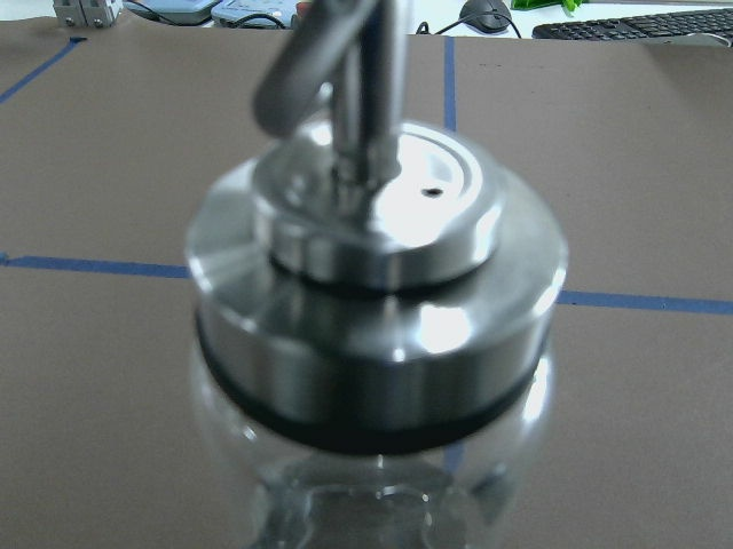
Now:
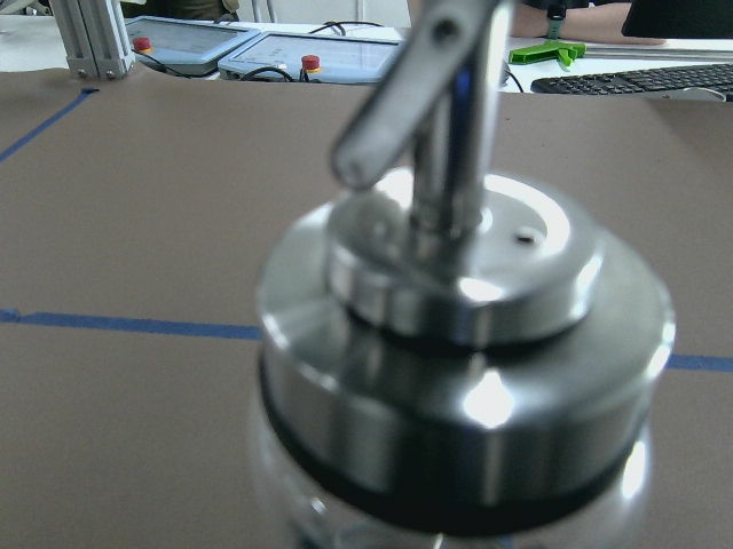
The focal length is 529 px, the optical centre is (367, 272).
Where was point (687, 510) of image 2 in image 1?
[635, 438]
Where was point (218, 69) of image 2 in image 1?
[211, 17]
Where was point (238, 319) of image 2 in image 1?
hidden
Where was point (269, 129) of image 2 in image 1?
[256, 77]
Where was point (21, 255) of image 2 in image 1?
[9, 202]
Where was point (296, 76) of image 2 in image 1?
[287, 23]
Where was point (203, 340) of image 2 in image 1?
[183, 281]
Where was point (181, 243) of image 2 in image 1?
[165, 190]
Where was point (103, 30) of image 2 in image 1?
out of view
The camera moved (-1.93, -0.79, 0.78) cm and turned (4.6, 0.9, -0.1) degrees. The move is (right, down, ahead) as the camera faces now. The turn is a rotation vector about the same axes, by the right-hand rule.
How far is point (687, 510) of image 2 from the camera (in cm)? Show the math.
Same point in image 1: (635, 438)
Lens distortion: small
With the camera's turn undone = (635, 438) rotated by (-4.6, -0.9, 0.1) degrees = (632, 485)
Parallax in x = 632 - 687 = -55 px
Pixels from centre = 632 - 367 = 265 px
Depth = (focal length × move right - pixels from centre × move ahead) / parallax = (529 × (-1.93) - 265 × 0.78) / (-55) = (-1020.97 - 206.7) / (-55) = -1227.67 / (-55) = 22.3 cm
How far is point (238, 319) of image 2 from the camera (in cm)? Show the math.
Same point in image 1: hidden, so can't triangulate
Depth by eye ≈ 30.3 cm
